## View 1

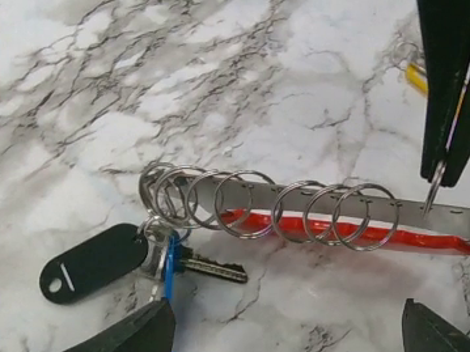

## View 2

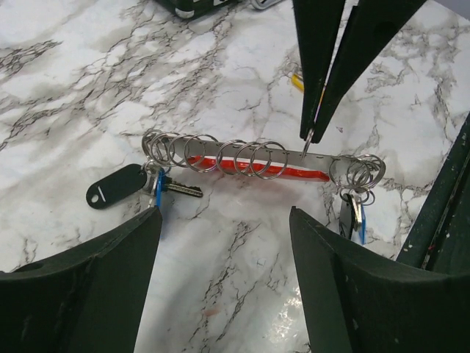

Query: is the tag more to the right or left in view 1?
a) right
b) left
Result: b) left
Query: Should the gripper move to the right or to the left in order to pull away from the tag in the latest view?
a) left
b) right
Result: b) right
